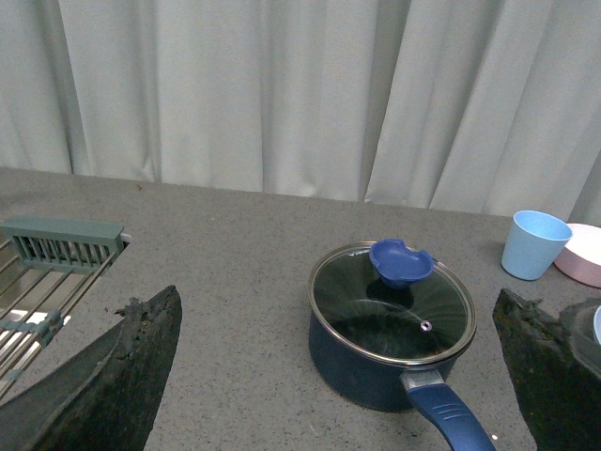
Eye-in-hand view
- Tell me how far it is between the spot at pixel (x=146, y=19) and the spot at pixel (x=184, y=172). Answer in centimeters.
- ~26.2 centimeters.
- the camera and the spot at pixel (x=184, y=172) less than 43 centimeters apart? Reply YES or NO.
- NO.
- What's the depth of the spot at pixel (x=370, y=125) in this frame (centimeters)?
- ~64.2 centimeters.
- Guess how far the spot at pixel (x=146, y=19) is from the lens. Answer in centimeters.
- ~59.2 centimeters.
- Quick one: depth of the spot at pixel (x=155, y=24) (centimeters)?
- ~58.5 centimeters.
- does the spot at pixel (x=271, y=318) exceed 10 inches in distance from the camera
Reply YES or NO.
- YES.
